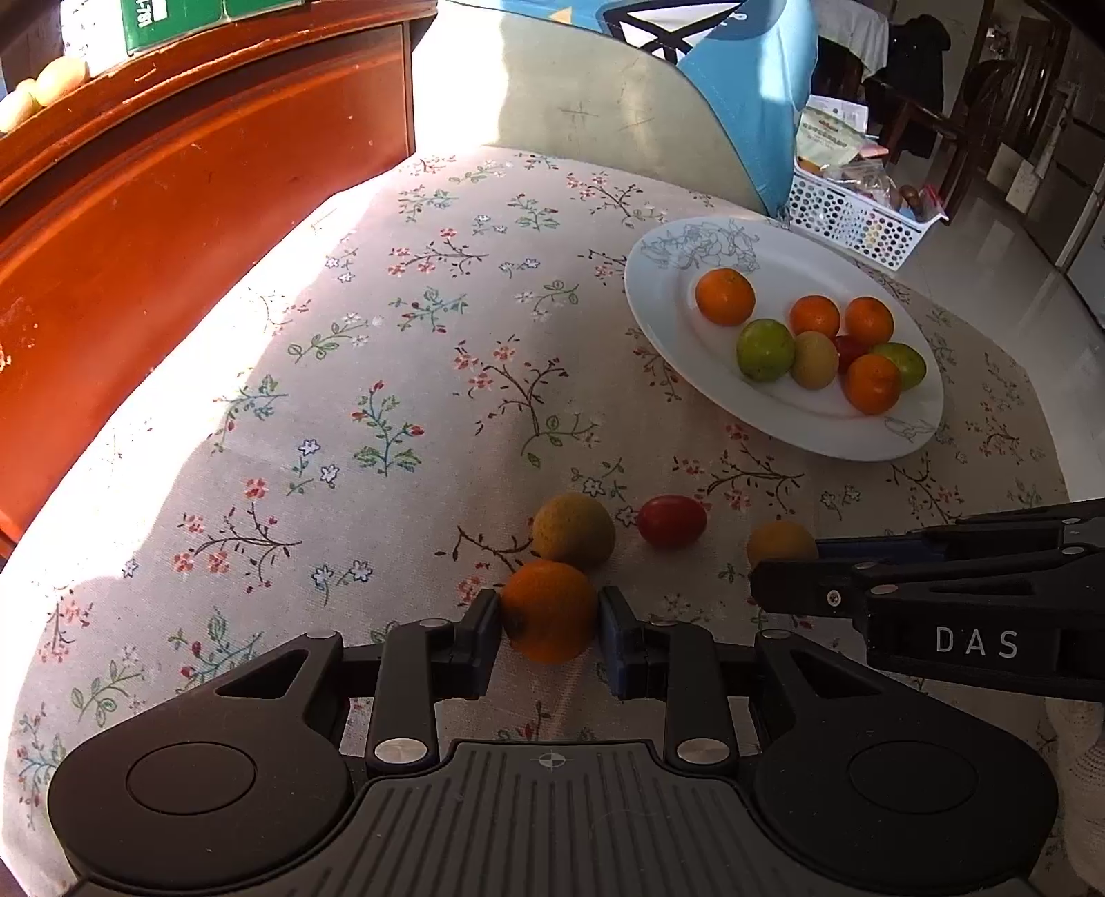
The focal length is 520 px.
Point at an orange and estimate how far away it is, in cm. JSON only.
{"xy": [550, 605], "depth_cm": 14.1}
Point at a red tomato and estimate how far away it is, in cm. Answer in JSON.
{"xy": [669, 521], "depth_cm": 18.5}
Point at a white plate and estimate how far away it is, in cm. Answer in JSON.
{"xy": [784, 265], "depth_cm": 30.6}
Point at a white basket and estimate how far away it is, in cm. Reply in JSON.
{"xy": [838, 216], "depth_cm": 99.3}
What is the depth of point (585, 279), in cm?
28.4
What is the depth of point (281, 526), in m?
0.186
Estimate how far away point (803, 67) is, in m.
0.251
